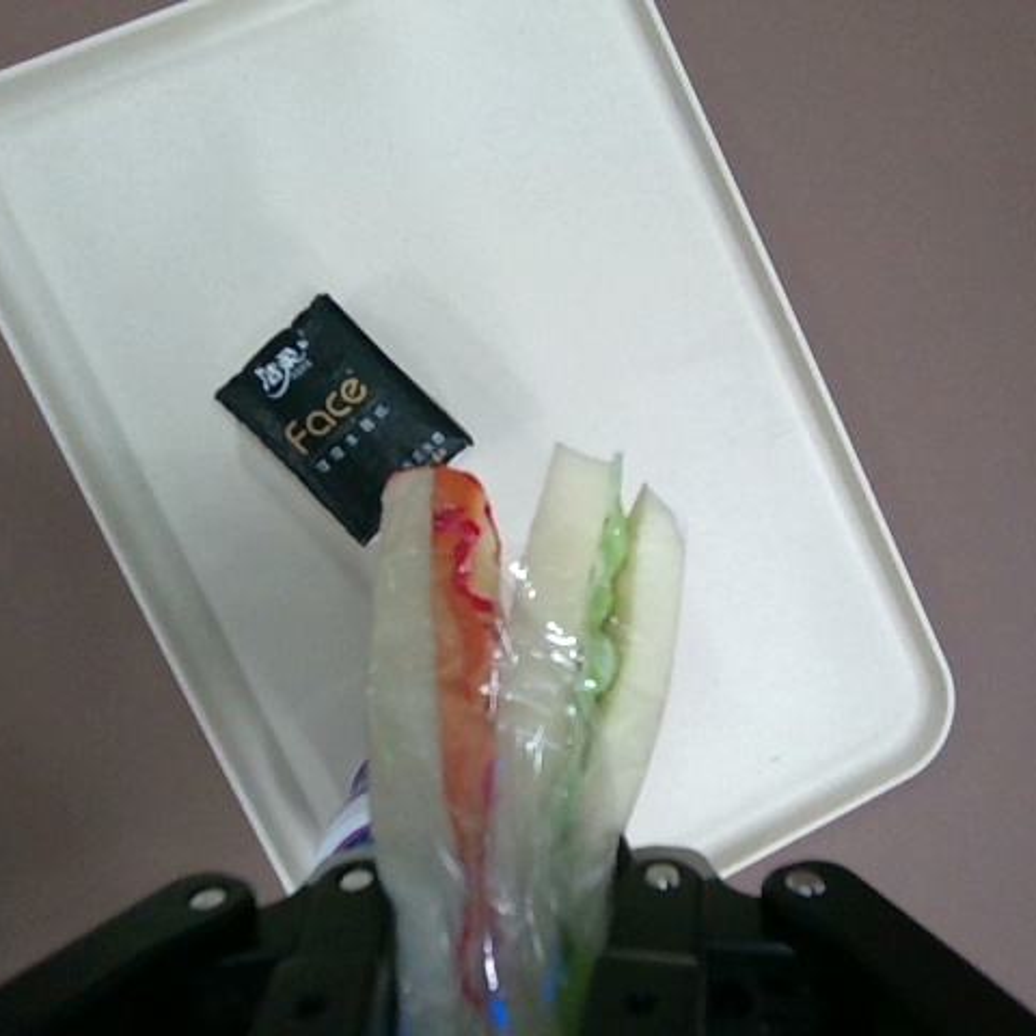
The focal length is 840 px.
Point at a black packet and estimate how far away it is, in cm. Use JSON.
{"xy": [344, 417], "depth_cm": 28.7}
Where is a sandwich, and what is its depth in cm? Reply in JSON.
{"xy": [527, 713], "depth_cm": 12.2}
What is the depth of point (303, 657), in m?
0.313
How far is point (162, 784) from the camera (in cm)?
30.7
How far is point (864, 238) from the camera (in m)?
0.343
